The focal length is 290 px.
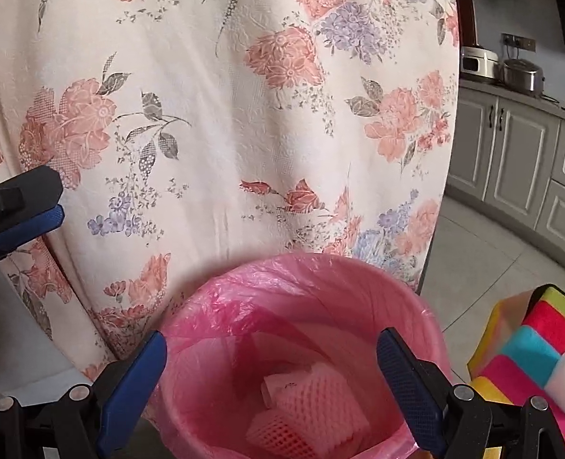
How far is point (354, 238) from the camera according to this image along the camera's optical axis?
0.437 metres

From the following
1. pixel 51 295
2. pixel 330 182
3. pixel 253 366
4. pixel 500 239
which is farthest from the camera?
pixel 500 239

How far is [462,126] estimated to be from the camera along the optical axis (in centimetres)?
143.0

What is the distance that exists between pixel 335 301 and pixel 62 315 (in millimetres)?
308

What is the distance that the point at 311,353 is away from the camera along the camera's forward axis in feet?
1.259

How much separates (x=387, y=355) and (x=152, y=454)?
3.043 feet

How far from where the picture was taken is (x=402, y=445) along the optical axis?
5.16 inches

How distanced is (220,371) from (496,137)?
1.710 meters

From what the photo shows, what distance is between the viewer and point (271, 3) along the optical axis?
216mm

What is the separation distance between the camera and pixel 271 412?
32.9 centimetres

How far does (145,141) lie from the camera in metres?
0.253

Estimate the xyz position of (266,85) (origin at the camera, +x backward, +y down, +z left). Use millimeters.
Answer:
(-263, -142, 15)

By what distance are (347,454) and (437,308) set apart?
958 millimetres

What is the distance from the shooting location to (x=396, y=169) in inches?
16.25

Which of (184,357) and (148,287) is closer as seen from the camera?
(184,357)

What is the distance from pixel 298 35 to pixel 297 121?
9.1 centimetres

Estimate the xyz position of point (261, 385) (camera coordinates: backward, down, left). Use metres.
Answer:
(-0.369, 0.217, 0.029)

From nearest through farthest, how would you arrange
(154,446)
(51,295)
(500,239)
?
(51,295), (154,446), (500,239)

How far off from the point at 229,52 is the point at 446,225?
5.246 ft

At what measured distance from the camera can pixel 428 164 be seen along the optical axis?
44.8 centimetres

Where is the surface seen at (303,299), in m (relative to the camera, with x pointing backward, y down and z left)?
(-0.344, 0.083, -0.026)

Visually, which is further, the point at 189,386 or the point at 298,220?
the point at 298,220

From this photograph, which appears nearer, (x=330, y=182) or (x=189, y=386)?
(x=189, y=386)
